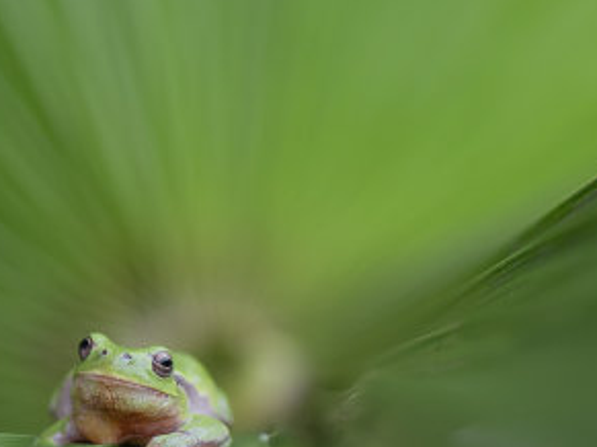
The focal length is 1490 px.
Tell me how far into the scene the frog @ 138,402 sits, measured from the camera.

18.0cm

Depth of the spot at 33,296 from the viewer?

15.3cm

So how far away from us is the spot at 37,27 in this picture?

14.0cm

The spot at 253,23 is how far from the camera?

14.0cm

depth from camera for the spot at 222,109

14.2cm

